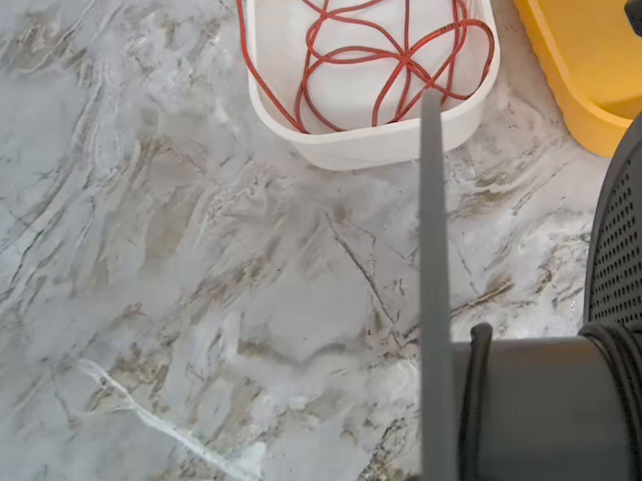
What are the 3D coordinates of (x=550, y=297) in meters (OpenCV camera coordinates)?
(0.148, 0.035, 0.330)

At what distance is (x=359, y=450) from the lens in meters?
0.34

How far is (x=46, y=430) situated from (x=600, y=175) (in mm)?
389

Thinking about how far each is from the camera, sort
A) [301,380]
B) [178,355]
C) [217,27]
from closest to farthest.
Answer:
[301,380]
[178,355]
[217,27]

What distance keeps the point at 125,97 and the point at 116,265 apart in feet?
0.43

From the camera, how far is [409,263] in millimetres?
365

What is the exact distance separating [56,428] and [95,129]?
202 mm

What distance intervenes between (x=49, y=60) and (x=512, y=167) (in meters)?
0.39

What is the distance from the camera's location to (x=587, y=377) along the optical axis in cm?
10.6

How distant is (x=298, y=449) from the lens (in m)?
0.35

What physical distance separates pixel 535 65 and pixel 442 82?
74 millimetres

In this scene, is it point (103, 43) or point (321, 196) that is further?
point (103, 43)

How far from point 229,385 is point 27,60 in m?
0.32

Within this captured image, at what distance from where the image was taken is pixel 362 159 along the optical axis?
0.37 metres

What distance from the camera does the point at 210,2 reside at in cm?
48.7

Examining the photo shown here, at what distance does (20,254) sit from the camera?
44.9 centimetres

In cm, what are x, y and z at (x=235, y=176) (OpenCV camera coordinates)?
(-5.7, -4.5, 42.3)

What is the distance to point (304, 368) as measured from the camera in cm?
36.3

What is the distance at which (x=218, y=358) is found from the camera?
0.38 m

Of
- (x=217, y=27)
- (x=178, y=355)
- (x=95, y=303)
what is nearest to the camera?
(x=178, y=355)

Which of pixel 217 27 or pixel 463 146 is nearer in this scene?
pixel 463 146

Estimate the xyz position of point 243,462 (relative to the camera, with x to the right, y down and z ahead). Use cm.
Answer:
(-4.0, 12.3, 35.6)

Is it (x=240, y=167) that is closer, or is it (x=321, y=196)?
(x=321, y=196)
